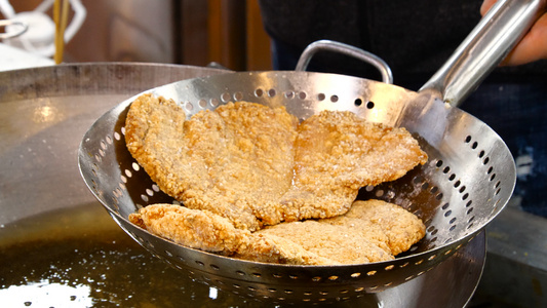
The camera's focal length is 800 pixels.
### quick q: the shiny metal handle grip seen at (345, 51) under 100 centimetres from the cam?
yes

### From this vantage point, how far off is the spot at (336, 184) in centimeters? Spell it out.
fifty-six centimetres

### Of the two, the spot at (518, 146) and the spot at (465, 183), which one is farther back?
the spot at (518, 146)

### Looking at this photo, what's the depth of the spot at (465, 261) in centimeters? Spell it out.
fifty-five centimetres

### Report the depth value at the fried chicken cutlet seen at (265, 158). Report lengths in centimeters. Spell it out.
fifty-nine centimetres

